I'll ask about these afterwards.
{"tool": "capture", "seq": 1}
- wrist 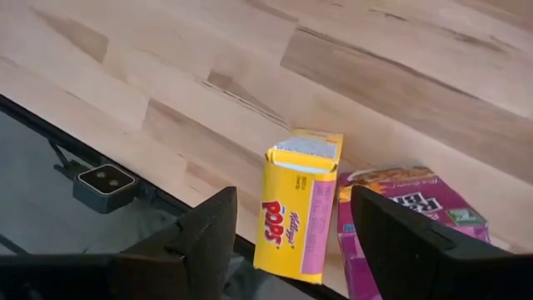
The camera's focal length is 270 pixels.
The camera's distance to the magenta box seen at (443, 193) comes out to 16.7 centimetres.
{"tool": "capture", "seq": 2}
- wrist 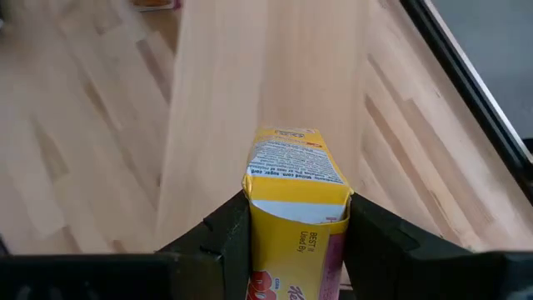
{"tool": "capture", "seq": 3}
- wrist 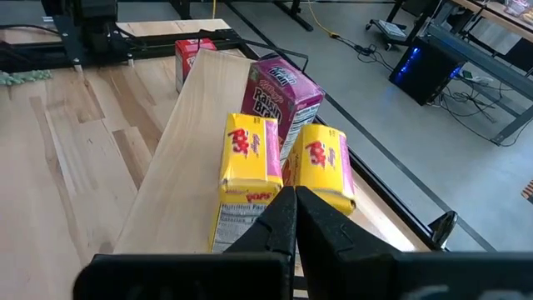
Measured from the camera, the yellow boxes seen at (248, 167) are 17.8 centimetres away.
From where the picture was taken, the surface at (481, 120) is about 277.8 centimetres away.
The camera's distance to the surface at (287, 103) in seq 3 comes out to 26.0 centimetres.
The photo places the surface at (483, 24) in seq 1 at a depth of 20.8 centimetres.
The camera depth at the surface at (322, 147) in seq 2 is 12.3 centimetres.
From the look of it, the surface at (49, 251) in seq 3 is 35.2 centimetres from the camera.
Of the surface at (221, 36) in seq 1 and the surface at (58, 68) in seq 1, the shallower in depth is the surface at (221, 36) in seq 1.
